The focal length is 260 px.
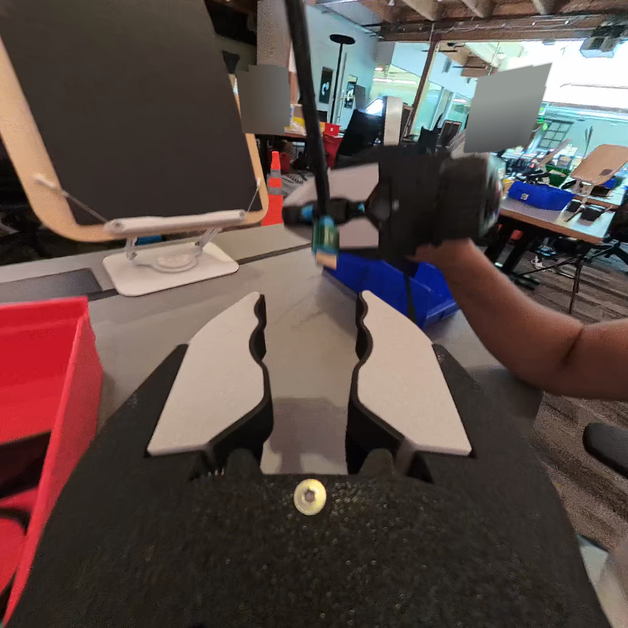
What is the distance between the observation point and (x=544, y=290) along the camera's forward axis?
238.6cm

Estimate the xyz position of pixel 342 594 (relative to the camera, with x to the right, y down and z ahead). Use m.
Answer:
(0.004, 0.041, 0.038)

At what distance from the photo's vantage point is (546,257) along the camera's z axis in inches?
116.54

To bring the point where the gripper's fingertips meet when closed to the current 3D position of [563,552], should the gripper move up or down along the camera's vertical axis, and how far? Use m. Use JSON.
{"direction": "down", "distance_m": 0.051}

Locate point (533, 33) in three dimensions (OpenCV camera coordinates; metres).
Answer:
(3.962, -5.061, 4.760)

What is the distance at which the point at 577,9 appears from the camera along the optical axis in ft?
13.952

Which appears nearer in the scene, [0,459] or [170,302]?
[0,459]

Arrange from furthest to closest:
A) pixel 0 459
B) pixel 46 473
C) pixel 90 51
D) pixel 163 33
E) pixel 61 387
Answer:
pixel 163 33, pixel 90 51, pixel 61 387, pixel 0 459, pixel 46 473

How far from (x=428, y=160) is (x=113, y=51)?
18.64 inches

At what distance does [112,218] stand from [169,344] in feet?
0.625

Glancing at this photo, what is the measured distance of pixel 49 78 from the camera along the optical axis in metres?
0.324

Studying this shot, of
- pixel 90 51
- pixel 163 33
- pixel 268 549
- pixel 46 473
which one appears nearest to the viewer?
pixel 268 549

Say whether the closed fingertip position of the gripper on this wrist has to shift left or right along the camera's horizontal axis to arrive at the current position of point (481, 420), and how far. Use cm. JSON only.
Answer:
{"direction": "right", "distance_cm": 4.4}

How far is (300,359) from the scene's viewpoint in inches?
15.62

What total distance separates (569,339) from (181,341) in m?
0.548

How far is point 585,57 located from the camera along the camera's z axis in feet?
14.677

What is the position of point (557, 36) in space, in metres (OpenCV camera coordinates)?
(4.283, -4.876, 4.634)

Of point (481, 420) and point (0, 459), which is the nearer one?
point (481, 420)

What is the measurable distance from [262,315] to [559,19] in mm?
7848

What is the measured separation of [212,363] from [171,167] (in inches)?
17.70

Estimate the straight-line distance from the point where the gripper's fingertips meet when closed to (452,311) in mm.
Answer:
470

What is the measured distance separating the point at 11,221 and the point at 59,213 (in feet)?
6.609

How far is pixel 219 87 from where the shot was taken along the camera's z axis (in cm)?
45.7

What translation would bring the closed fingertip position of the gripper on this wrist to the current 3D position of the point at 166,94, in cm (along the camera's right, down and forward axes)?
(-22.6, -32.9, 26.3)

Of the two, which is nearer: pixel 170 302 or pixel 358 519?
pixel 358 519

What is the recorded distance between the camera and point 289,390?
0.351 meters

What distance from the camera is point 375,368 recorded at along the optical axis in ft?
0.269
